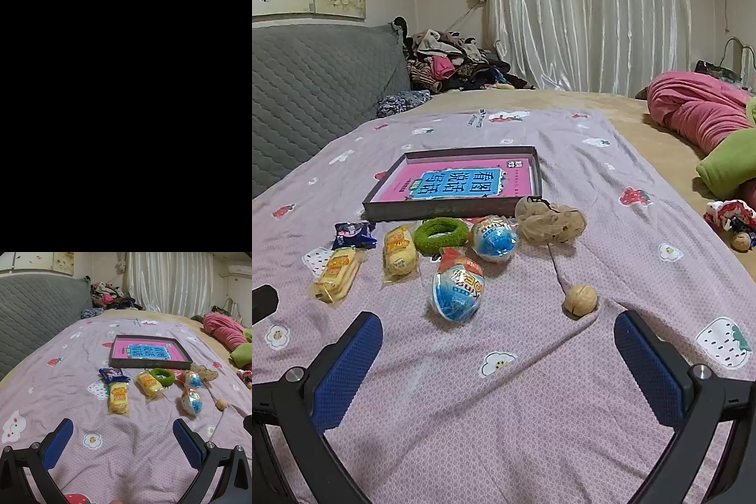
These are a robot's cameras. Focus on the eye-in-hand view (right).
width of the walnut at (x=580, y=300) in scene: 1.5 inches
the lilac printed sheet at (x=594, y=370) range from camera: 8.4 inches
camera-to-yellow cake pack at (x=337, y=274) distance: 11.6 inches
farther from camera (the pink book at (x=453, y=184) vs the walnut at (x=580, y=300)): the pink book
